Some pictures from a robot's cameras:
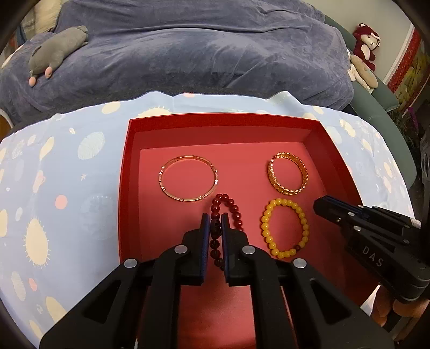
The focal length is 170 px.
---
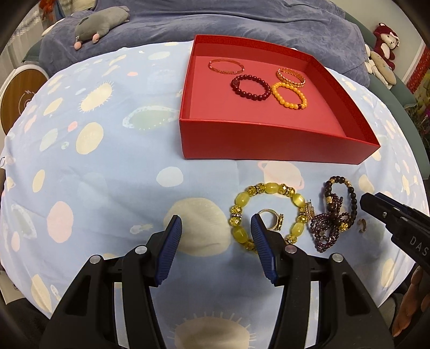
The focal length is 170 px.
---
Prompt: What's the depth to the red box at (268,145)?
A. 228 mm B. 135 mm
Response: B

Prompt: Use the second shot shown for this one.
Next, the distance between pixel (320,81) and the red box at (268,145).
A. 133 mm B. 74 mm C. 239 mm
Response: C

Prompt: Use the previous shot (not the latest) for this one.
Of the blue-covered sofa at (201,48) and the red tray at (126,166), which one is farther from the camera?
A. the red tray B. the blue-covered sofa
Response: B

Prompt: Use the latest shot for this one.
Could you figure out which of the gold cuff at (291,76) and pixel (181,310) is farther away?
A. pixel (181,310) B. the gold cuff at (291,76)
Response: B

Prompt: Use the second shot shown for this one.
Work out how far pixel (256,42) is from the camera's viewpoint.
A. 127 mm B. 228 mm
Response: B

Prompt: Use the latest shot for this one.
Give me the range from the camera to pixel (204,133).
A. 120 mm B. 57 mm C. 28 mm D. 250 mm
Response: A

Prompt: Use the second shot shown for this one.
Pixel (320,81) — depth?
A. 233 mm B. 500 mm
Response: A

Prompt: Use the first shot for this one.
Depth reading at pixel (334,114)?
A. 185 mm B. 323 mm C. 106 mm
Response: B

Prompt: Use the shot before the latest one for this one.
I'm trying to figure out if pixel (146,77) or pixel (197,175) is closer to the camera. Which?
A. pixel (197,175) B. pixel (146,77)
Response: A

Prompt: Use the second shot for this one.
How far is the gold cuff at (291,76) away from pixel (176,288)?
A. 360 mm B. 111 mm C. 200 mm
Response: A

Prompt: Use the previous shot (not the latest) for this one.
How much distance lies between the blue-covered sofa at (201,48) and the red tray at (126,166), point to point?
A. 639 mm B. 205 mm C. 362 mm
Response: A

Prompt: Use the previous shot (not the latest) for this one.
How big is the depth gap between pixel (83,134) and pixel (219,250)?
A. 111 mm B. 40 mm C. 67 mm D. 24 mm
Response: B

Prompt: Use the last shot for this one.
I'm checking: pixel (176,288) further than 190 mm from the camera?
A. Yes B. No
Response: B

